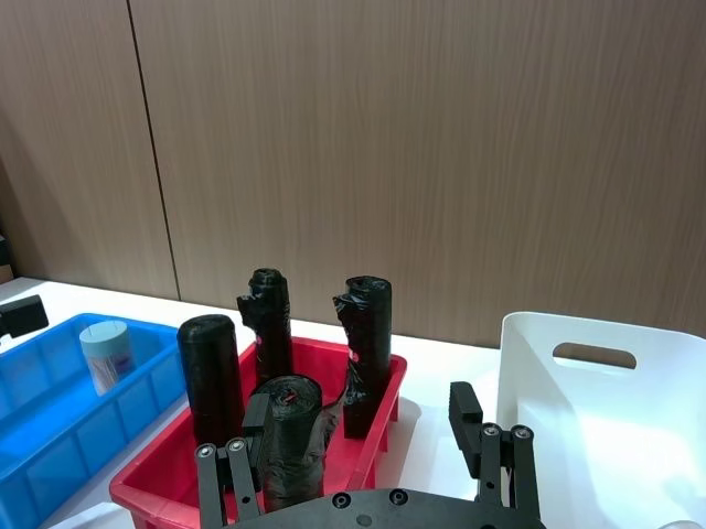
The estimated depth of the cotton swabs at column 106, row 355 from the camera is 488 millimeters.
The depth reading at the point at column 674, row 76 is 449 millimeters.
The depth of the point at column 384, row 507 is 103 millimeters.
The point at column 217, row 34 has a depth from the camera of 579 millimeters.
